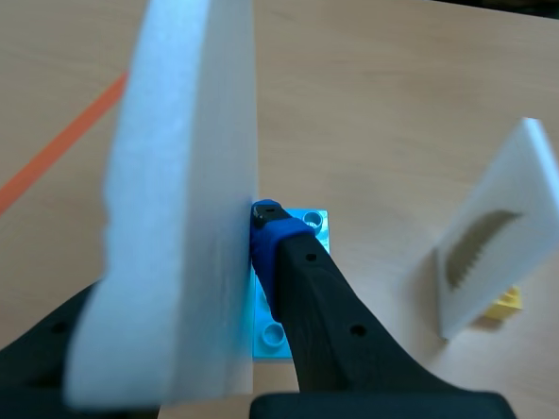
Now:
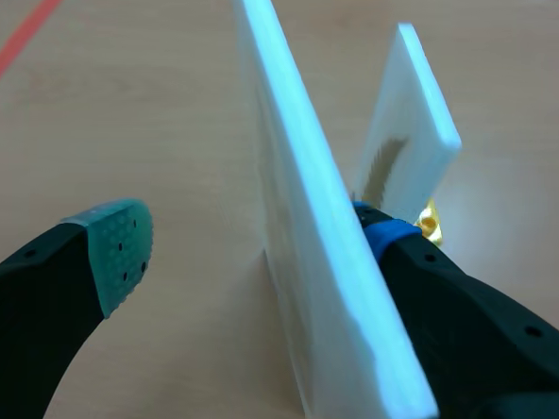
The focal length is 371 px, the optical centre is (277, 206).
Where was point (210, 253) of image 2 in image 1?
hidden
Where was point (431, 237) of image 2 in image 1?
[509, 302]
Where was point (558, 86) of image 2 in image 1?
out of view
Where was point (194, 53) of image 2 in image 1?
[301, 93]
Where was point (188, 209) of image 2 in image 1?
hidden
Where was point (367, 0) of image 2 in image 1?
[465, 74]
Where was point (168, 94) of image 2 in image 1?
[275, 126]
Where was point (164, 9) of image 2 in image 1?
[279, 51]
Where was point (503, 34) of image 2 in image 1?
out of view
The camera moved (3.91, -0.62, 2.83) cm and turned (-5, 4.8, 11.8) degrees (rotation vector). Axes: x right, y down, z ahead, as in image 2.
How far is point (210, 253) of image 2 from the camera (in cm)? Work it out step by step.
Match in image 1: hidden, so can't triangulate
Depth by eye ≈ 21.9 cm
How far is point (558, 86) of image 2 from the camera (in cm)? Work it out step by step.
Match in image 1: out of view, so can't triangulate
Depth by eye ≈ 26.2 cm
